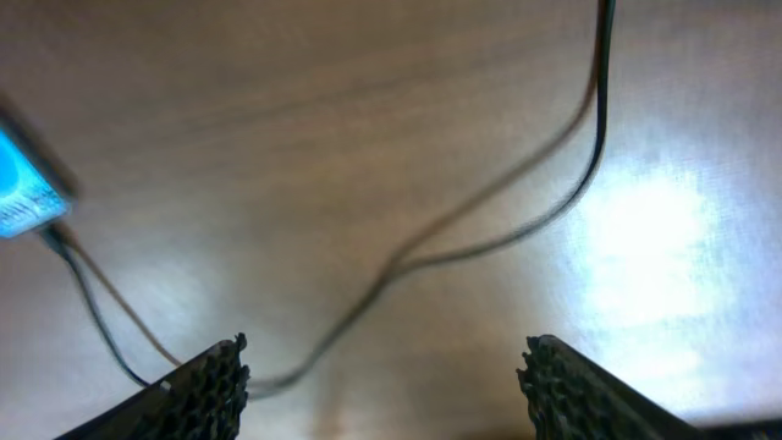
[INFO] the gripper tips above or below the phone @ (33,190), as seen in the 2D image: below
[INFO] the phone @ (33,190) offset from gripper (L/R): left by 22.3cm
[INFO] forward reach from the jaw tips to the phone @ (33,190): 15.8cm
